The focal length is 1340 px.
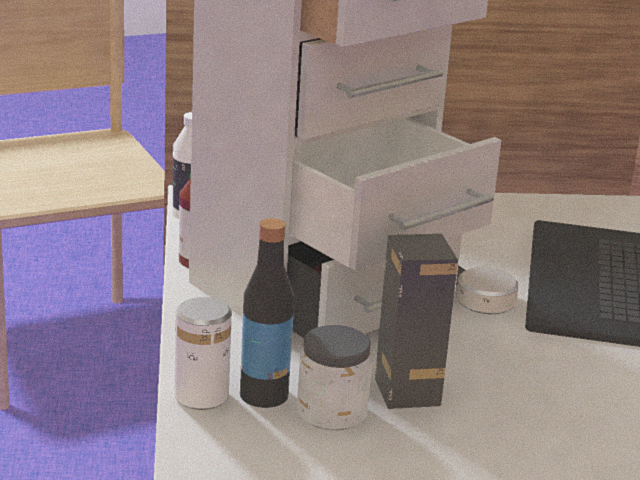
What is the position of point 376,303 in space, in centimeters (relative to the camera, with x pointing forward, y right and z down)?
(171.1, 7.2, 8.1)

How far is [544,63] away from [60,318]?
4.915 ft

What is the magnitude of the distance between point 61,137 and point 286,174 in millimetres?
1572

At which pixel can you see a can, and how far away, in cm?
(202,352), 156.7 cm

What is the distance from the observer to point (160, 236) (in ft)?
12.277

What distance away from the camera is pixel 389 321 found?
1610 mm

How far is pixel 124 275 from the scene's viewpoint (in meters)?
3.517

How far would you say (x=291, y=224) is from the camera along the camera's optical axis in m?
1.714

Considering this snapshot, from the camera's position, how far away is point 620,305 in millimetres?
1887

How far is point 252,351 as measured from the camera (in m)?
1.589

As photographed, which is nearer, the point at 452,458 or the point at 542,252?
the point at 452,458

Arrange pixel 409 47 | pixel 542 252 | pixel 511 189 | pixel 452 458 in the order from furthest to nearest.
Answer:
1. pixel 511 189
2. pixel 542 252
3. pixel 409 47
4. pixel 452 458

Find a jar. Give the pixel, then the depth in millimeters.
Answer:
[334,377], 1545 millimeters

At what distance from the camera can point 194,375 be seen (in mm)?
1581

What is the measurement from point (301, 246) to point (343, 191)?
31.7 centimetres

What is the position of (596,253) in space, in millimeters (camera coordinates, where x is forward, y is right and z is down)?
(2039, 420, 20)

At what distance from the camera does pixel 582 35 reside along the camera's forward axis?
7.543ft

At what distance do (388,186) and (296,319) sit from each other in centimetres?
24.5

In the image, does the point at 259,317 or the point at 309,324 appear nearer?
the point at 259,317
